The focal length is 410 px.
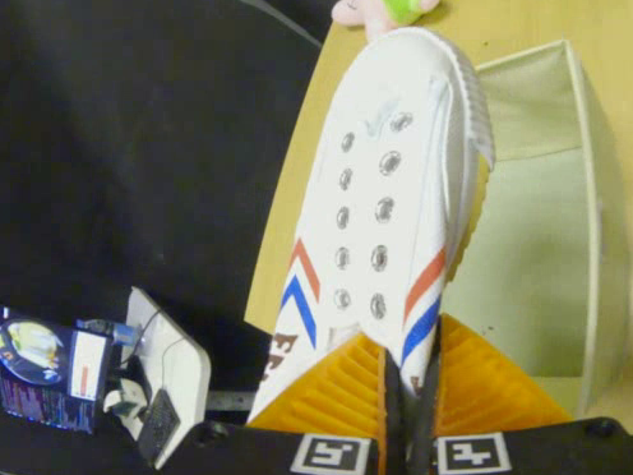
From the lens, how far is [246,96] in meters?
1.053

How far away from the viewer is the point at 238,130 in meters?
1.096

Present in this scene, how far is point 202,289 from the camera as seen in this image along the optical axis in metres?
1.294

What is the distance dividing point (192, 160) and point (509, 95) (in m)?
0.954

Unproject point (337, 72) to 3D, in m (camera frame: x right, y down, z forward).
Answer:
(0.029, -0.334, 0.679)

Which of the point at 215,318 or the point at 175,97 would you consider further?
the point at 215,318

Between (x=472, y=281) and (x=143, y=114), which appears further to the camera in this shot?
(x=143, y=114)

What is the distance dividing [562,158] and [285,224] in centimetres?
45.7

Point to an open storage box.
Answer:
(588,227)

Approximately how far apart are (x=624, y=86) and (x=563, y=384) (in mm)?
358

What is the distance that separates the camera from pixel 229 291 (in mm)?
1346

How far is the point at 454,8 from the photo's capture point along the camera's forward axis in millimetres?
502

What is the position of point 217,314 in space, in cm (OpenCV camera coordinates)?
(-34.7, 31.2, 137.1)

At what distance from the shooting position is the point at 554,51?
20.7 centimetres

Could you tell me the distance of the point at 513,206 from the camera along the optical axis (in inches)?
15.48

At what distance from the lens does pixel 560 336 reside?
0.333m

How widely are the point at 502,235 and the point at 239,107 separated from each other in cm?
87.3

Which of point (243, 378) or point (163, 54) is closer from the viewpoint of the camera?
point (163, 54)
